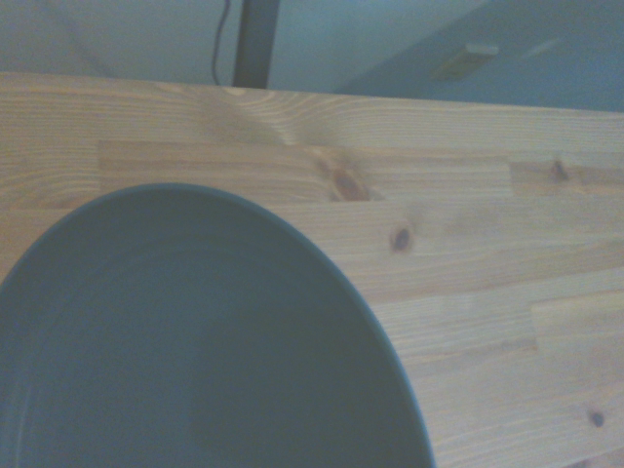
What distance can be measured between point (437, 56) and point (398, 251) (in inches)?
27.07

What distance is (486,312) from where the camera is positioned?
48.8 cm

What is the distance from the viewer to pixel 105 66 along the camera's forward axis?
2.766ft

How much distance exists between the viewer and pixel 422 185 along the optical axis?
1.591 ft

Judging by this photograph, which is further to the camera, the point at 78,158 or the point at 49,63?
the point at 49,63

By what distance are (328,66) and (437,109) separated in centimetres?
54.8

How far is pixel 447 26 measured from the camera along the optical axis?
95.1cm

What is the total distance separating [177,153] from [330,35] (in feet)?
1.954

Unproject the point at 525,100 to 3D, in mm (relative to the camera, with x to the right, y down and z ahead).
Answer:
(467, -304, 1287)

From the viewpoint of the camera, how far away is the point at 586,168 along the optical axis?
22.79 inches

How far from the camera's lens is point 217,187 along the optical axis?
1.331 feet

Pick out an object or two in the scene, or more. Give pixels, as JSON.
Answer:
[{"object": "plate", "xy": [184, 340]}]

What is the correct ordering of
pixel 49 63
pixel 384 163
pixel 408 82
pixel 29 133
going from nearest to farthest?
pixel 29 133 < pixel 384 163 < pixel 49 63 < pixel 408 82

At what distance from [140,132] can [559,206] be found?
380 mm

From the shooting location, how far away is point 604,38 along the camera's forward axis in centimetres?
106.2

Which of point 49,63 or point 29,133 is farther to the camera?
point 49,63

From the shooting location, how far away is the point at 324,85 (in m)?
1.078

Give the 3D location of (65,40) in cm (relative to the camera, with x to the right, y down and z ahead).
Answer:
(-31.3, -25.9, 76.6)
